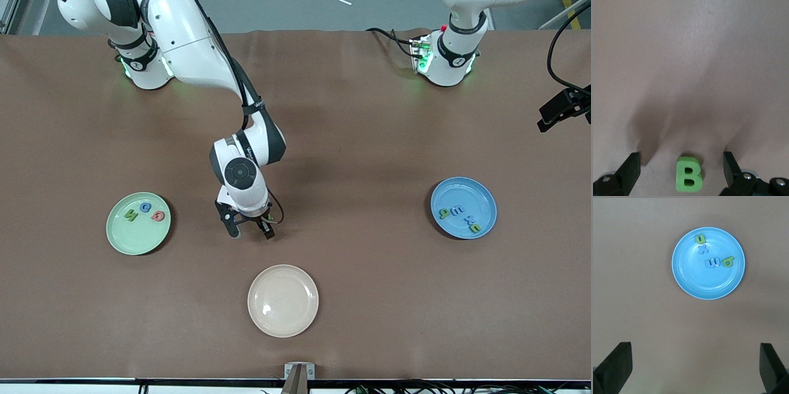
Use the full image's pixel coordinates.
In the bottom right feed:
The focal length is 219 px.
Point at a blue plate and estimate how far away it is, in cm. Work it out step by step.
Position in the image: (701, 279)
Endpoints: (671, 263), (745, 263)
Span in the image = 745 - 671 = 74 px
True span: about 20.2 cm
Depth = focal length * true span / span in the image = 219 * 20.2 / 74 = 59.8 cm
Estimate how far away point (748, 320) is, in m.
0.644
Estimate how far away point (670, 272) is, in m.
0.626
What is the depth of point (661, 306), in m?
0.643
